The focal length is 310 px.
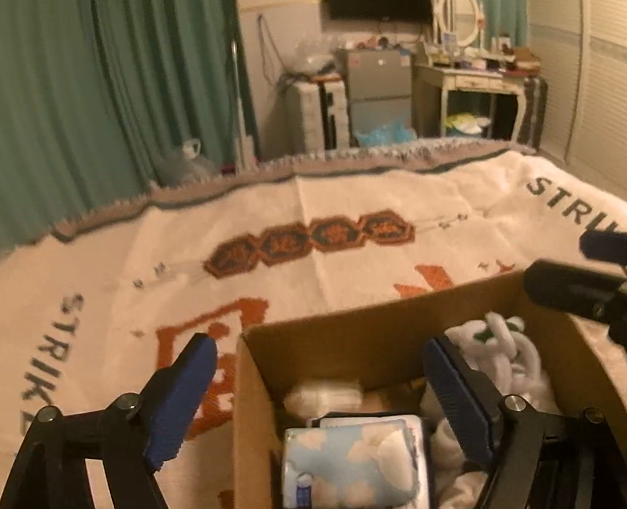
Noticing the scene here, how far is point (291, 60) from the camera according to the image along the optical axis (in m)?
1.672

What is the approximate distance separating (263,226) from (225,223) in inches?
2.39

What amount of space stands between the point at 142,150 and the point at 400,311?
214.2 centimetres

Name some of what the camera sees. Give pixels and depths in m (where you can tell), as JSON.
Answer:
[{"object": "light blue cloud-print pouch", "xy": [351, 465], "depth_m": 0.139}, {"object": "dressing table", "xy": [472, 83], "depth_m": 1.534}, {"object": "open cardboard box", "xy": [371, 326], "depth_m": 0.193}, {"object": "cream blanket", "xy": [320, 240], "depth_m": 0.373}, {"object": "wardrobe", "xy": [622, 59]}]

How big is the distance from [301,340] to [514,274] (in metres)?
0.160

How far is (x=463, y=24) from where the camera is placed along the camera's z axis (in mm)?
1566

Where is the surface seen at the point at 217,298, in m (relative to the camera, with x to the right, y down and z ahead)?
(-0.105, 0.048, 0.326)

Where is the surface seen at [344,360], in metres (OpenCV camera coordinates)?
(0.021, 0.074, 0.207)

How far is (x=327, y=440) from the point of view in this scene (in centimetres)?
15.4

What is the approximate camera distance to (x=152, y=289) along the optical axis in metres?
0.344

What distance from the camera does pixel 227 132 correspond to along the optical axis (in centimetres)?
190.9

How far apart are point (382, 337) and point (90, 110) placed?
1890 mm

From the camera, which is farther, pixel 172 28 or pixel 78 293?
pixel 172 28

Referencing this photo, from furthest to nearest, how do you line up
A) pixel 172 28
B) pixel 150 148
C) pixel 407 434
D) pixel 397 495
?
pixel 150 148 → pixel 172 28 → pixel 407 434 → pixel 397 495

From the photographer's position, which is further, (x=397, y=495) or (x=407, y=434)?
(x=407, y=434)

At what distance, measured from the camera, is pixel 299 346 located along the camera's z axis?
193mm

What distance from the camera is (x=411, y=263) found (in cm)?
33.9

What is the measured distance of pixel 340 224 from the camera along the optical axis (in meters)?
0.395
